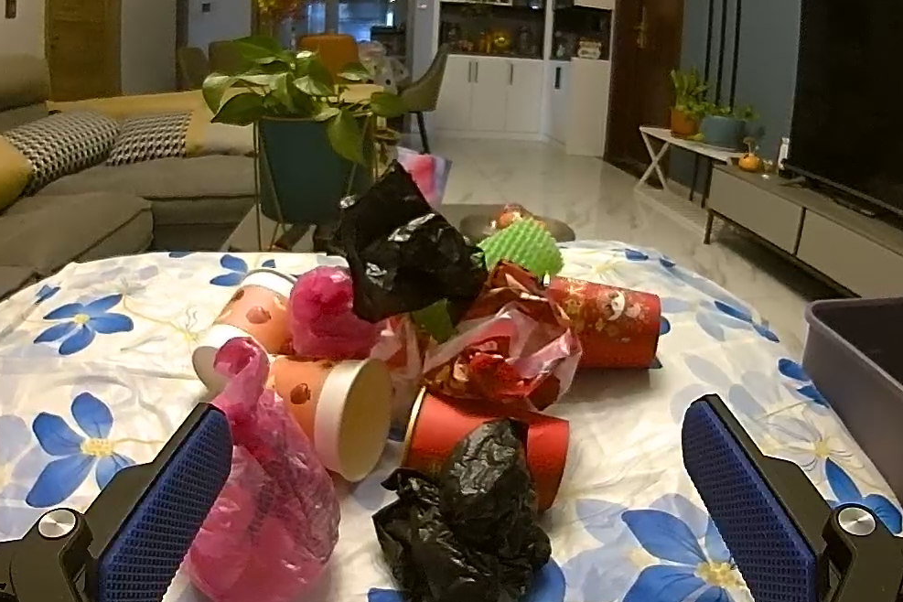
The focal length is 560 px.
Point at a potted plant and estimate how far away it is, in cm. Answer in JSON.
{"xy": [314, 134], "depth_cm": 71.5}
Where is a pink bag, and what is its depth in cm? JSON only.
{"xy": [268, 535], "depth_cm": 21.9}
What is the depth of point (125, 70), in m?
3.096
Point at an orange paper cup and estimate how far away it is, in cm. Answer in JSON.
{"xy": [338, 403], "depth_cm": 29.1}
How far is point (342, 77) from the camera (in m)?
0.727
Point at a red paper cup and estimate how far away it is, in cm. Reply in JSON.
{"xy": [618, 325], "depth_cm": 36.1}
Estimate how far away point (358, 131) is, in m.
0.682
